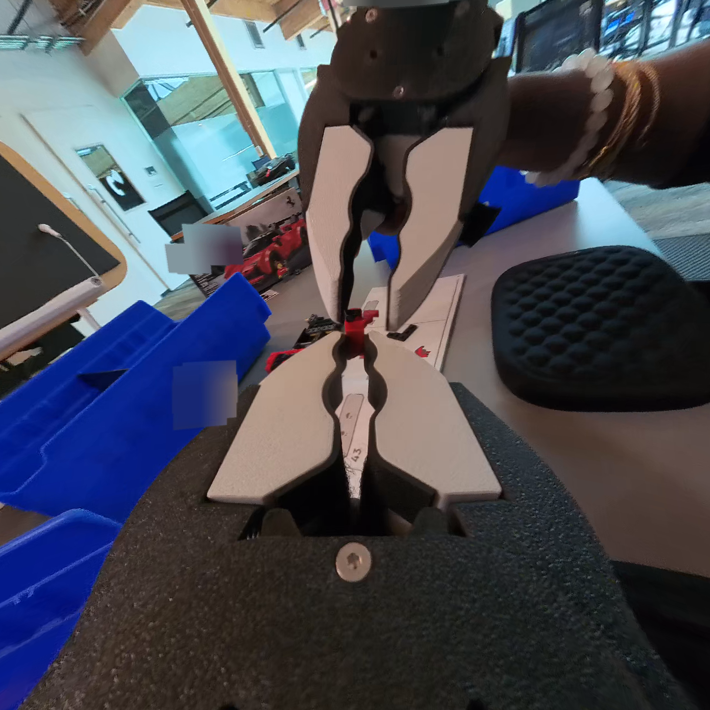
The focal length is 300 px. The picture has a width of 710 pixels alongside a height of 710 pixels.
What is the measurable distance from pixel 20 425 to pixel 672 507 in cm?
55.5

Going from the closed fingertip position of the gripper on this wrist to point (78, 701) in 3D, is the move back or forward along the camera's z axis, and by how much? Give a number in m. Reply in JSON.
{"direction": "back", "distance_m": 0.107}

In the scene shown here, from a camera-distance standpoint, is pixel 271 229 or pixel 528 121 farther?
pixel 271 229

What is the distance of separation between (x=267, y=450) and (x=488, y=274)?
13.58 inches

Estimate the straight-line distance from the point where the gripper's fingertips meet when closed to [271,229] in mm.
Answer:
534

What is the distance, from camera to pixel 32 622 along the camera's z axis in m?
0.150

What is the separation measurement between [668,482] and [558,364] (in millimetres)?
78

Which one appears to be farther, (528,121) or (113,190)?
(113,190)

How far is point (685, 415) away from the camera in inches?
6.41

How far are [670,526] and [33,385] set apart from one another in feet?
1.831

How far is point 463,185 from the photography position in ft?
0.417

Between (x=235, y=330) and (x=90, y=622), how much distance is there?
0.341 meters

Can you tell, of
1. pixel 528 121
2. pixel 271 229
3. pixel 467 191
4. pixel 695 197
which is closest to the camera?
pixel 467 191

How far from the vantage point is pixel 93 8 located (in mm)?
3608

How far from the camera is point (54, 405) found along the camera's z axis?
0.358 m

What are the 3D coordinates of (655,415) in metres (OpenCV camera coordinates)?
(0.170, 0.034, 0.168)

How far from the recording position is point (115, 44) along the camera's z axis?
12.661 feet

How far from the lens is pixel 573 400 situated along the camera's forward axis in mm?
184

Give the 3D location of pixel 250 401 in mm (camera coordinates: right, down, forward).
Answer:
(-31, 14, 89)

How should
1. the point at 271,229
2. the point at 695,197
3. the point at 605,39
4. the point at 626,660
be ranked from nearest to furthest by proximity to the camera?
the point at 626,660 → the point at 271,229 → the point at 695,197 → the point at 605,39

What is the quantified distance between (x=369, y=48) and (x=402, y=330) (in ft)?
0.734

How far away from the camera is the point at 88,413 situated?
8.92 inches

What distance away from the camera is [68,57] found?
151.76 inches

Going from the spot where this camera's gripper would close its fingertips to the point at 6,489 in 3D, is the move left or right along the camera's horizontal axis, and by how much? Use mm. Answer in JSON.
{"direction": "left", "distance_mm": 368}

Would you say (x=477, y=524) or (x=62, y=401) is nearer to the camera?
(x=477, y=524)

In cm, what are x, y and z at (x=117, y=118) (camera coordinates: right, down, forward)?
(-342.1, -341.0, 429.5)

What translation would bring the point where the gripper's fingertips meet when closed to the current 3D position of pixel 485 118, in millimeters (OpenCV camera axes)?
(56, -92, -17)
